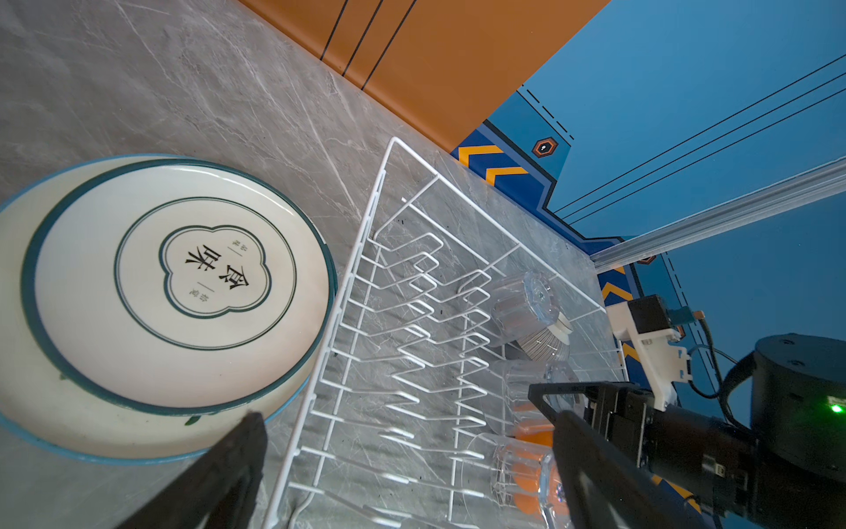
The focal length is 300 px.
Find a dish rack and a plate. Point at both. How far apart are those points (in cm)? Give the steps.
Dish rack: at (389, 417), depth ≈ 31.3 cm
Plate: at (107, 419), depth ≈ 16.5 cm
Gap across the image ≈ 16.3 cm
Depth gap = 31.3 - 16.5 = 14.8 cm
Total distance = √(gap across the image² + depth gap²) = √(16.3² + 14.8²) = 22.0 cm
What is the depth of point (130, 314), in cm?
19.0
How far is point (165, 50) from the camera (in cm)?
30.2
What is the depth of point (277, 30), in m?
0.406
